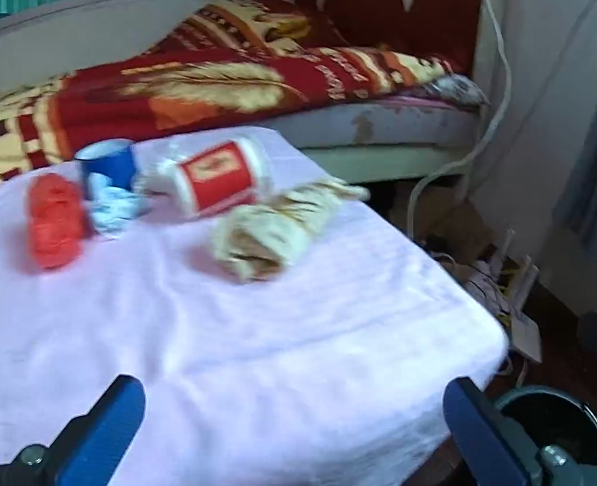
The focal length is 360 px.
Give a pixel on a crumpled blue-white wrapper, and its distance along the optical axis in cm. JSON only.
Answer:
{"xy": [114, 209], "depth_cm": 29.7}

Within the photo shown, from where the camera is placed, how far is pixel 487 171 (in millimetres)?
979

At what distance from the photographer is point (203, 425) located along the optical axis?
0.15 metres

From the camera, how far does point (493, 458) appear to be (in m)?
0.07

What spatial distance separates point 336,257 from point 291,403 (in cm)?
13.1

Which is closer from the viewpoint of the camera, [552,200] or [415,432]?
[415,432]

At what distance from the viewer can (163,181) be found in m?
0.35

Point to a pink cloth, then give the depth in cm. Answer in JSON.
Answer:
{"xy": [185, 322], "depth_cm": 21.1}

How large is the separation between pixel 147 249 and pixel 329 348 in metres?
0.17

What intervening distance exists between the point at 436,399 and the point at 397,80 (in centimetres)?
75.2

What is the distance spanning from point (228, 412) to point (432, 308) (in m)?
0.15

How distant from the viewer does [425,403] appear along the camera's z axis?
7.04 inches

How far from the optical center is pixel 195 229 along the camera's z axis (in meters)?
0.30

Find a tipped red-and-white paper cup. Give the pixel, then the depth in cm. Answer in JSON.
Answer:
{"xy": [216, 176], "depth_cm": 29.8}

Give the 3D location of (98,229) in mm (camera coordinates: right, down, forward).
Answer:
(-182, -16, 288)

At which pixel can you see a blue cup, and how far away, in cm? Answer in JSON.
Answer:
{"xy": [108, 165], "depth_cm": 34.6}

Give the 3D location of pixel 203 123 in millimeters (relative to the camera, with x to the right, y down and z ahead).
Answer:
(-162, -209, 578)

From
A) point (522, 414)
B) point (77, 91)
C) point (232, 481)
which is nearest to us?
point (232, 481)

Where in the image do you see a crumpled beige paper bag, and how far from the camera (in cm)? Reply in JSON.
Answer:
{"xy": [274, 228], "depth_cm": 24.7}

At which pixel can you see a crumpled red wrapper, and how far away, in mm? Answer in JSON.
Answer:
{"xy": [54, 220], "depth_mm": 245}

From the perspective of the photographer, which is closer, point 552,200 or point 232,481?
point 232,481

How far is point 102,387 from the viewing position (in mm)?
165

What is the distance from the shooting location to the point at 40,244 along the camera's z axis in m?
0.23
